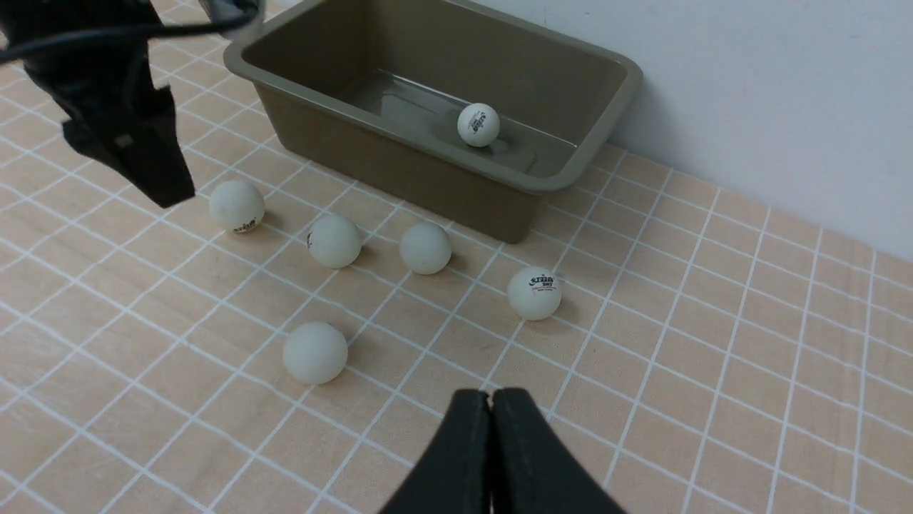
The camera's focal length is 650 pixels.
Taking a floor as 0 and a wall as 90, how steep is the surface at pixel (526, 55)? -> 82 degrees
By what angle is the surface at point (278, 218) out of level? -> 0 degrees
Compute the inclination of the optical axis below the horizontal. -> 45 degrees
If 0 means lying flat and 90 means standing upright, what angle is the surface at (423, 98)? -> 2 degrees
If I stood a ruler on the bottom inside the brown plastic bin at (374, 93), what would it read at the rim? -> 8.8 centimeters
